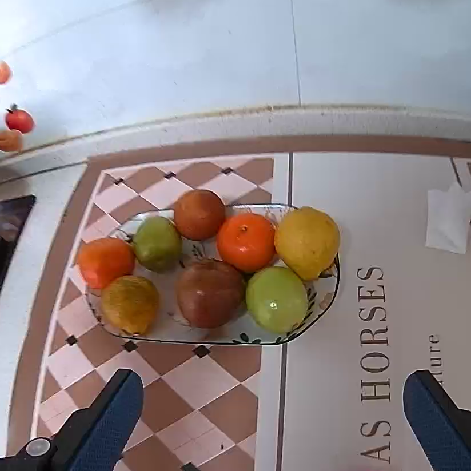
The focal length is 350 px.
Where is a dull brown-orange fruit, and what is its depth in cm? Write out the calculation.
Pixel: (199, 211)
Edges: (174, 214), (225, 214)
Span in the image = 225 − 174 = 51 px
Real span ≈ 5.2 cm
Distance from the camera = focal length × real span / span in the image = 350 × 5.2 / 51 = 35.7 cm
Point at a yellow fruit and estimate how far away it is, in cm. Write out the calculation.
Pixel: (307, 237)
Edges: (284, 216), (331, 263)
Span in the image = √((331 − 284)² + (263 − 216)²) = 66 px
Real span ≈ 6.1 cm
Distance from the camera = focal length × real span / span in the image = 350 × 6.1 / 66 = 32.3 cm
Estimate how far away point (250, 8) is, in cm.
30.4
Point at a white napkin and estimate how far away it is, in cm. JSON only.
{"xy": [450, 208], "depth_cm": 36.1}
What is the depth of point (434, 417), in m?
0.09
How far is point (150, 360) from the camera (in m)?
0.34
